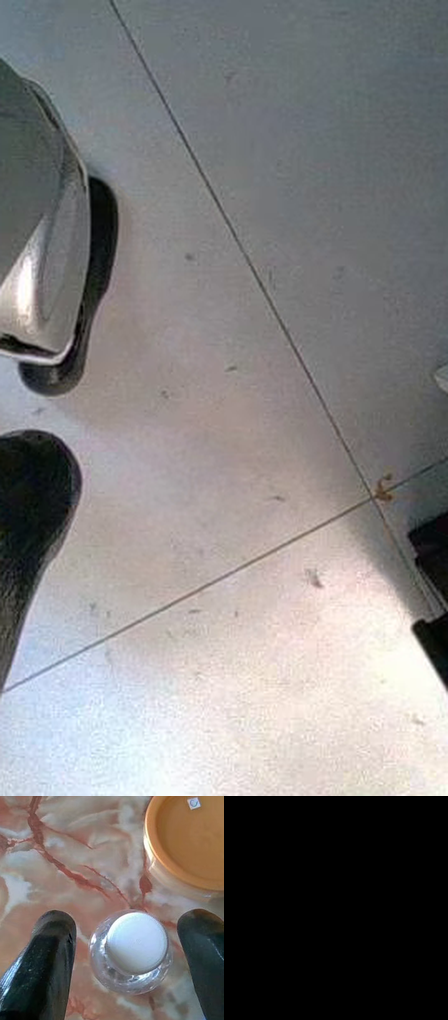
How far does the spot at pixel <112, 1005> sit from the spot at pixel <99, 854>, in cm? 16.4
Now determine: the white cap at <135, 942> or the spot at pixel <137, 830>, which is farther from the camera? spot at pixel <137, 830>
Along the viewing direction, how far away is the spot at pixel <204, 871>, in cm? 21.1
